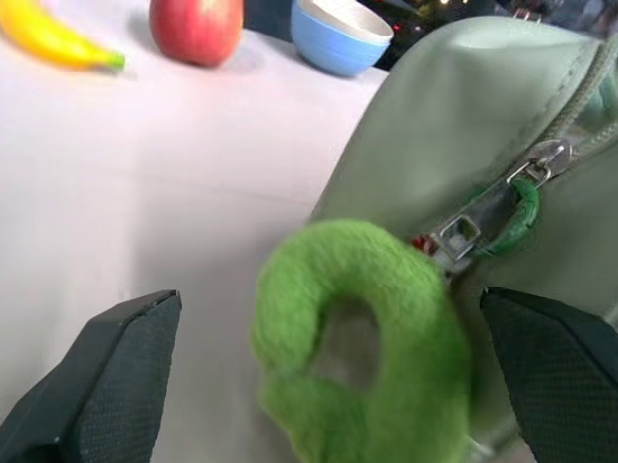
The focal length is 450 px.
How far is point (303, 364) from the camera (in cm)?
11.0
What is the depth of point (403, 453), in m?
0.09
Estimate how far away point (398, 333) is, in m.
0.10
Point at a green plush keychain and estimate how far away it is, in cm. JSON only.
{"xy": [385, 448], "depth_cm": 9.6}
